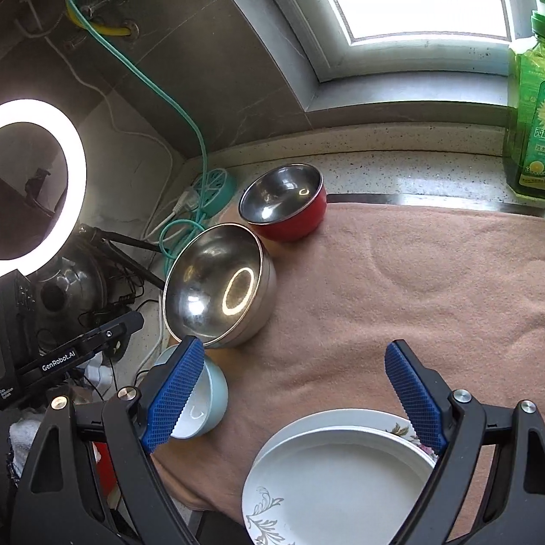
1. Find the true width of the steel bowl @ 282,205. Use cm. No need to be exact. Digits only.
11
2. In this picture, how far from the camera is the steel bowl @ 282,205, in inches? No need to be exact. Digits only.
13
